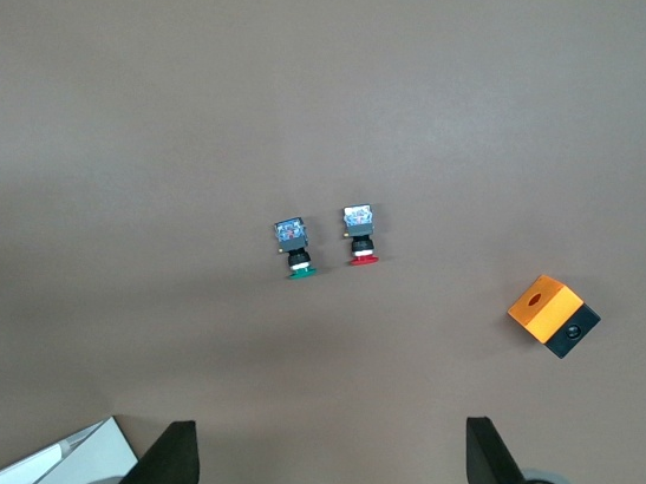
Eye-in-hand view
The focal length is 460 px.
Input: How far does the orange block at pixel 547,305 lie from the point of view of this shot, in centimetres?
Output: It's 56.1 centimetres away.
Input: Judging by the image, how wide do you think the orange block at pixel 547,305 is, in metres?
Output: My estimate is 0.070 metres.
